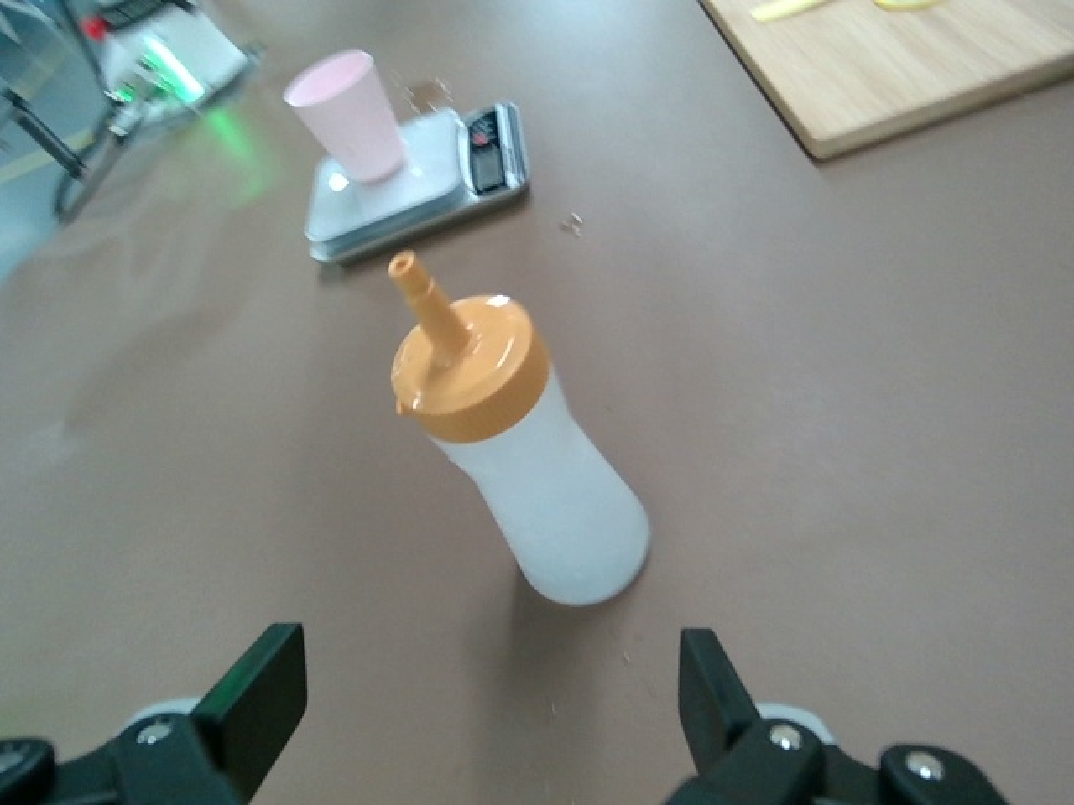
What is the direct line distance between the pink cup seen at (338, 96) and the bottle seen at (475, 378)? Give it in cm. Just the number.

39.7

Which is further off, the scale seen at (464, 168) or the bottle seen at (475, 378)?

scale

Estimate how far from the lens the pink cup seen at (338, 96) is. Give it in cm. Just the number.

49.9

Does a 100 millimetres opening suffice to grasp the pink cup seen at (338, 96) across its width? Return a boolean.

true

